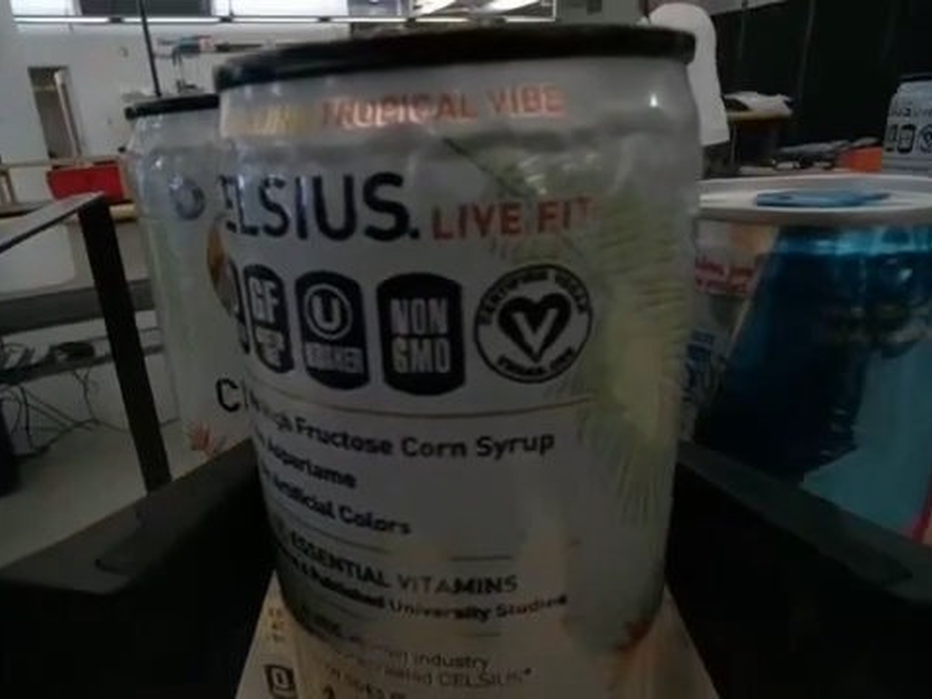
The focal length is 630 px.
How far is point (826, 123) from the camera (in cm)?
361.1
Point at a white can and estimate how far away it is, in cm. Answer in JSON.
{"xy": [463, 389], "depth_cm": 6.4}
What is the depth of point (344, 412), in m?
0.068
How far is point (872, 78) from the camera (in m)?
3.403
